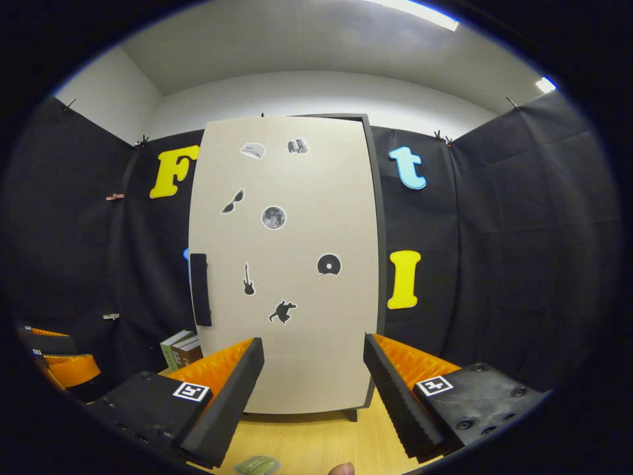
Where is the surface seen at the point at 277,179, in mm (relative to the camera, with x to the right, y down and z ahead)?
(-69, -118, 362)

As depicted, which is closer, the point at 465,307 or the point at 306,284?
the point at 306,284

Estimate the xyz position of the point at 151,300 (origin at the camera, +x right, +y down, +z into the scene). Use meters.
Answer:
(-0.648, 0.280, 0.613)

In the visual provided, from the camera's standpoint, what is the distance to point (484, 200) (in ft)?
2.709

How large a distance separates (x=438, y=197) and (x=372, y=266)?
92.4cm

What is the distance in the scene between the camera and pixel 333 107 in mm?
991

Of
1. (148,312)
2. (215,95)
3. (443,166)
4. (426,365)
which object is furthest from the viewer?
(443,166)

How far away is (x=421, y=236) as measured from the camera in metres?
1.005

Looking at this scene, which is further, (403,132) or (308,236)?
(403,132)

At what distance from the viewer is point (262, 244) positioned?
34.4 cm

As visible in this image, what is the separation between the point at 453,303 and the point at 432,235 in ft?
1.594

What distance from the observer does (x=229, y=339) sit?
1.016 feet

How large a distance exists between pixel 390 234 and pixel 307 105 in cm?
88.9

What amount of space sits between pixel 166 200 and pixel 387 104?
1447mm

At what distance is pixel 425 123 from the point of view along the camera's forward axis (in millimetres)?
1159

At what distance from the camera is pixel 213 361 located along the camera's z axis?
0.096 meters

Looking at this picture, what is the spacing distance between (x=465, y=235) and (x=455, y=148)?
0.634 m

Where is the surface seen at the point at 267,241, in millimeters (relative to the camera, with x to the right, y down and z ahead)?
(-82, 8, 347)

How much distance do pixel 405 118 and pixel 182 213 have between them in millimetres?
1443

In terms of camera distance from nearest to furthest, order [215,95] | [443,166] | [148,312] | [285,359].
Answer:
1. [285,359]
2. [148,312]
3. [215,95]
4. [443,166]

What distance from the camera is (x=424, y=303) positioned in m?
0.981

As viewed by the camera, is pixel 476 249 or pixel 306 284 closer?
pixel 306 284

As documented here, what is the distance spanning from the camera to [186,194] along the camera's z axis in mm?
713
